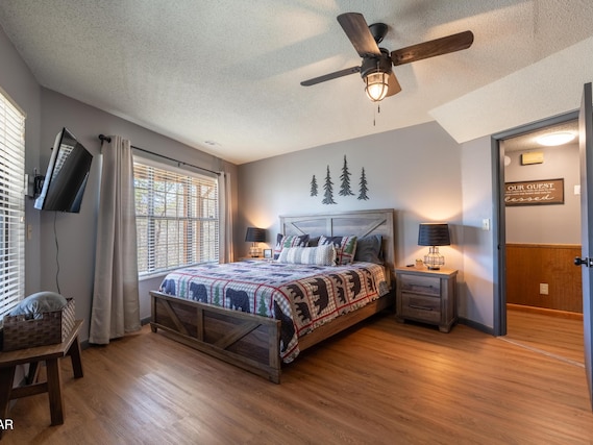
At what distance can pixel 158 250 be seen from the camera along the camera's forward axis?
156 inches

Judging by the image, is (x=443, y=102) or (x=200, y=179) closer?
(x=443, y=102)

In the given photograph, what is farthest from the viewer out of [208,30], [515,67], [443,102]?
[443,102]

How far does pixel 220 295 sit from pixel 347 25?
7.61ft

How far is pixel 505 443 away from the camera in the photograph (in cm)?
155

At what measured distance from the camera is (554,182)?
3.86 metres

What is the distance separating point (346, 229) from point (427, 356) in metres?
2.06

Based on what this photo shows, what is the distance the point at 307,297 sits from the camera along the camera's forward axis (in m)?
2.50

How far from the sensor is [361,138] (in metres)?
4.21

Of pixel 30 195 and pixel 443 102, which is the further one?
pixel 443 102

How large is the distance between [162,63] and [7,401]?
99.8 inches

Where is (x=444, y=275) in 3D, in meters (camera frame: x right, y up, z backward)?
(1.65, -0.59, -3.12)

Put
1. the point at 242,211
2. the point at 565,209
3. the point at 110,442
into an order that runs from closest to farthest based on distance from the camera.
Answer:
the point at 110,442 < the point at 565,209 < the point at 242,211

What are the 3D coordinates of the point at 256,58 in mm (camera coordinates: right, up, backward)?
(-311, 1295, -2247)

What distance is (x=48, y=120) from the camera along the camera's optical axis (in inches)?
108

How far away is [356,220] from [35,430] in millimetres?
3706

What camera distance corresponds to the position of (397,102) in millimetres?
3038

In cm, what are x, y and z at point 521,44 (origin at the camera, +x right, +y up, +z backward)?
(162, 128, -202)

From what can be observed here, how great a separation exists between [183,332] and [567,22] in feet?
13.0

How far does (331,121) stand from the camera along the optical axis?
3.55 meters

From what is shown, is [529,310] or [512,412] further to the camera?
[529,310]

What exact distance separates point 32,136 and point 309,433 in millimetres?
3237

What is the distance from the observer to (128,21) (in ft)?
6.17
